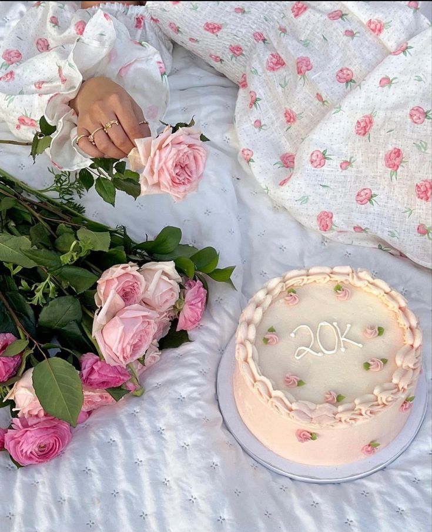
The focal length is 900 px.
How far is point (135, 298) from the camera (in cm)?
94.0
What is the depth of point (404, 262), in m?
1.173
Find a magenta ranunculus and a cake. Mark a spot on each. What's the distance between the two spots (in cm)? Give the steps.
Magenta ranunculus: pixel (36, 439), depth ≈ 93.8 cm
Cake: pixel (327, 364), depth ≈ 97.6 cm
Gap in the image plane ≈ 31.7 cm
Depth gap = 97.6 - 93.8 = 3.8 cm
Distance = √(gap in the image plane² + depth gap²) = √(31.7² + 3.8²) = 31.9 cm
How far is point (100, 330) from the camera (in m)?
0.918
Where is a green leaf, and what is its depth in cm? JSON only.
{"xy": [59, 389], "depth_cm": 89.8}
